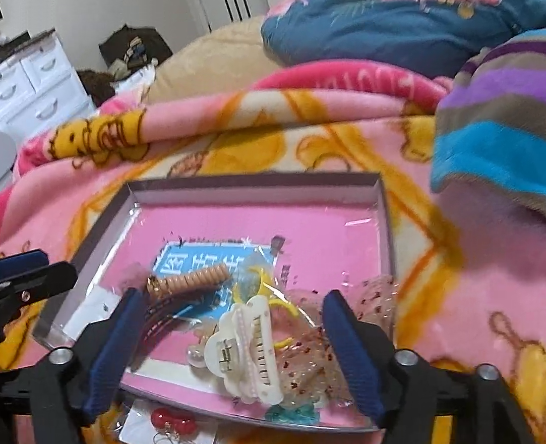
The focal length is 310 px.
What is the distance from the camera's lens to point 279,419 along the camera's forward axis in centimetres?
18.6

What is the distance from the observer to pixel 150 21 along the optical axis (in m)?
2.160

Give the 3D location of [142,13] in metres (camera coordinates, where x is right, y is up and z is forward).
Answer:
(-1.059, 1.795, 2.036)

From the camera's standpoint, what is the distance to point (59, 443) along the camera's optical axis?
4.1 cm

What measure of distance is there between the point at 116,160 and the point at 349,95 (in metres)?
0.390

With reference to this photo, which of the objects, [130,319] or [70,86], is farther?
[70,86]

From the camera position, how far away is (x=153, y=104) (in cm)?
68.0

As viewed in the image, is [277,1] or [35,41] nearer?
[35,41]

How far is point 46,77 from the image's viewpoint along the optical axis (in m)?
1.072

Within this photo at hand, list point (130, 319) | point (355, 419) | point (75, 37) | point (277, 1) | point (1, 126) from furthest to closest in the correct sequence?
1. point (277, 1)
2. point (75, 37)
3. point (1, 126)
4. point (355, 419)
5. point (130, 319)

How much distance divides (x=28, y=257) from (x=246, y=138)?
33.3cm

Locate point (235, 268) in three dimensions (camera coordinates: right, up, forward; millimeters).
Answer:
(-34, -43, 281)

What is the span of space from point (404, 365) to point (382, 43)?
47.7 centimetres

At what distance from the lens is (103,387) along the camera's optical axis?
6.9cm

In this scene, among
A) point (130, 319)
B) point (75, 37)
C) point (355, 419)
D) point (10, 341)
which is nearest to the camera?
point (130, 319)

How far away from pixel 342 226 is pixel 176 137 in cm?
29.8

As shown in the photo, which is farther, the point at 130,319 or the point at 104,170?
the point at 104,170

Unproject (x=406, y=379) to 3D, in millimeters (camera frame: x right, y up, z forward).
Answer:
(37, -42, 70)

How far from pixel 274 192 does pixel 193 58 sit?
85.5 centimetres

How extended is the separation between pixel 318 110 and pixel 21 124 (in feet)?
4.401

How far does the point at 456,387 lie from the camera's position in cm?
6.9

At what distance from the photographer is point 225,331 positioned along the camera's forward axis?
195 mm

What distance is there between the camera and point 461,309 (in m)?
0.211
